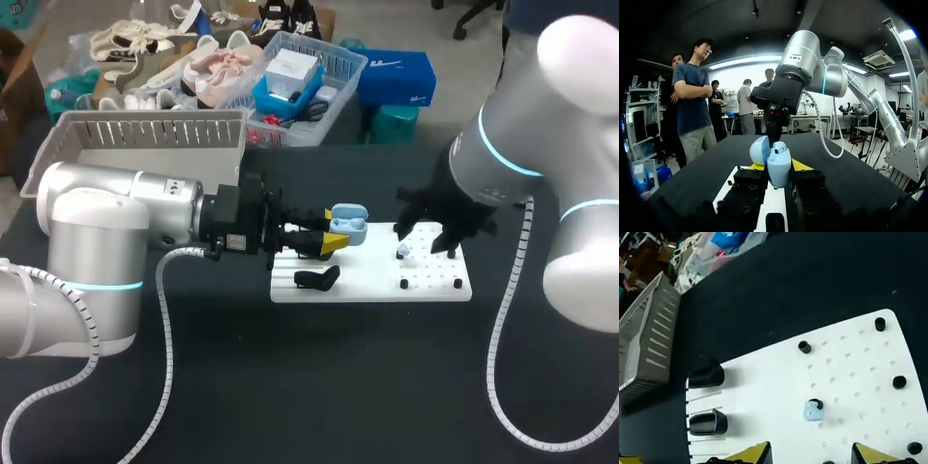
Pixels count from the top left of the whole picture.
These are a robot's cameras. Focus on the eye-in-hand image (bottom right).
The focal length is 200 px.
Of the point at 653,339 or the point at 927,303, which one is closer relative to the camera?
the point at 927,303

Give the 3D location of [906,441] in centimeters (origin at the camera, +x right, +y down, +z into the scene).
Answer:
(11.2, 7.9, 13.1)

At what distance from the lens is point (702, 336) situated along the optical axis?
32.9cm

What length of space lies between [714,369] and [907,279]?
25.2 centimetres

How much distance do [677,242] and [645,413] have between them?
3210mm

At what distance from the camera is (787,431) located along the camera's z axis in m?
0.189

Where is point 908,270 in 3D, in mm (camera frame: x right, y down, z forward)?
(158, -101, 194)

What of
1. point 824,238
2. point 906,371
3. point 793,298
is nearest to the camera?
point 906,371

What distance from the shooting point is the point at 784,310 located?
25.9 cm

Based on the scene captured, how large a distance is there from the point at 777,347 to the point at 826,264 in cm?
13.5

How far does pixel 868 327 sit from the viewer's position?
0.186m

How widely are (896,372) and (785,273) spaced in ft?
0.677

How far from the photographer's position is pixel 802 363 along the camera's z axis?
0.684ft

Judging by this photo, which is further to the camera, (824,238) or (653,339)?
(653,339)

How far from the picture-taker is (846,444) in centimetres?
15.7

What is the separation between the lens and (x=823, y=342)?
8.05 inches

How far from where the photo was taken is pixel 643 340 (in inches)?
11.99

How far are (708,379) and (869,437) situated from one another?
186 mm

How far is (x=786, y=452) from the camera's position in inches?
7.17

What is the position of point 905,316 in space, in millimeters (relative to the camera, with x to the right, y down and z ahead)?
(137, -38, 179)

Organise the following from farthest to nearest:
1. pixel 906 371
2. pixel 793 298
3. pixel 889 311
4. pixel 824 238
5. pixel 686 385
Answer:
pixel 686 385 > pixel 824 238 > pixel 793 298 > pixel 889 311 > pixel 906 371

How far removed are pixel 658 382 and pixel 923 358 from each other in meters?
0.397

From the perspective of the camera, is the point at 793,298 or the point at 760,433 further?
the point at 793,298
